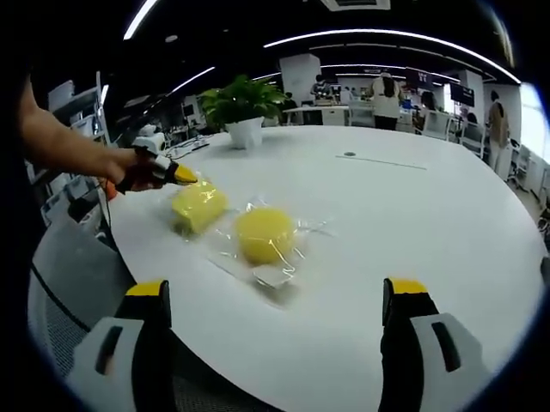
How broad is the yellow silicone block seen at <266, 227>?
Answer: approx. 7.1 centimetres
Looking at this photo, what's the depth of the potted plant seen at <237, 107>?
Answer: approx. 65.5 centimetres
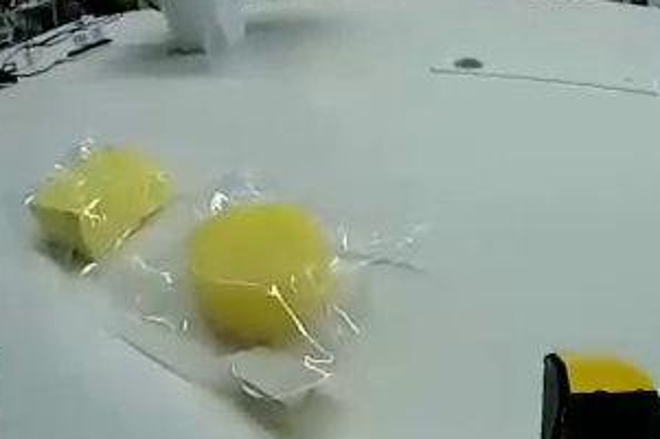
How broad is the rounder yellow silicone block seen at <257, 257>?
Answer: approx. 7.1 centimetres
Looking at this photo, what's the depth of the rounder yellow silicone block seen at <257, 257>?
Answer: approx. 23.0 centimetres
